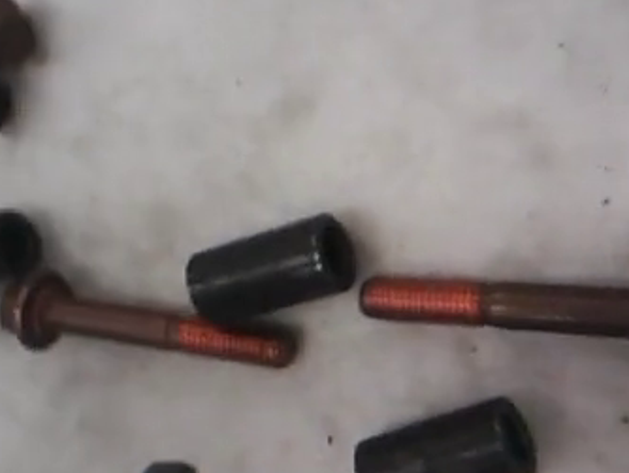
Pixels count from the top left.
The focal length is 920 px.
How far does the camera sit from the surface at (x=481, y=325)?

19.1 cm.

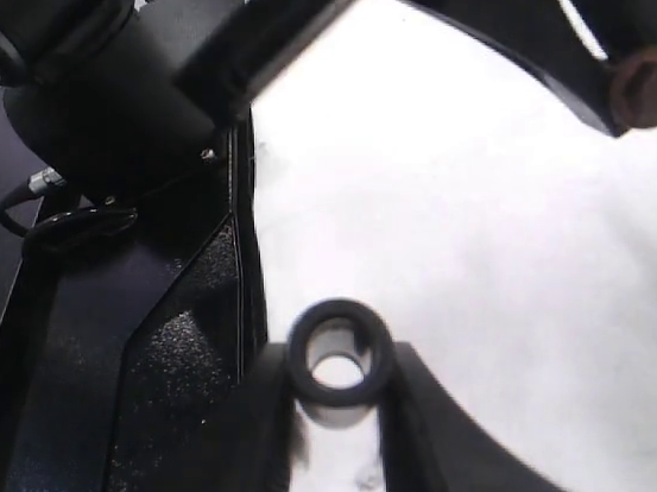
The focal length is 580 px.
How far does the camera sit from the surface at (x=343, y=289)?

26.3 cm.

